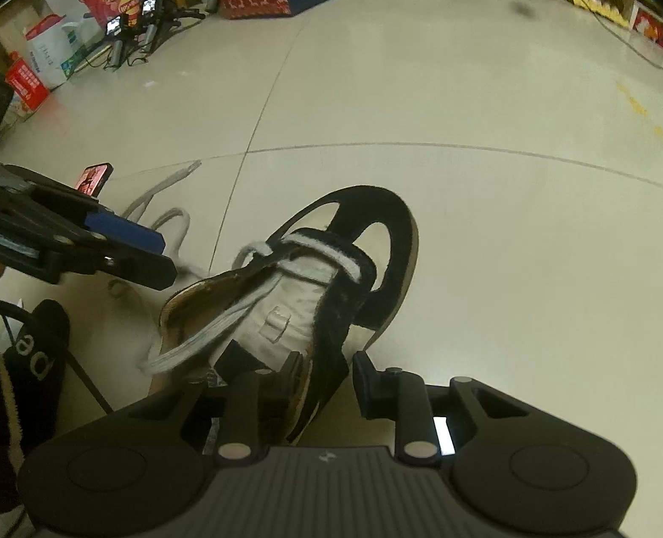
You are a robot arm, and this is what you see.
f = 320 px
<question>Estimate how far from the lens the spot at pixel column 121, row 252 is. (in cm) Just the number.</question>
<answer>15.3</answer>
<question>Depth-wise, how much farther is the spot at pixel column 294, row 49 than the spot at pixel column 327, row 158 (cm)? Just the number.</question>
<answer>12.1</answer>
<question>Depth of the spot at pixel column 269, row 109 from the viewer (cm)? Just the number.</question>
<answer>33.6</answer>
<question>How far away from the viewer does the spot at pixel column 323, row 436 sit (cm)? Just the number.</question>
<answer>16.6</answer>
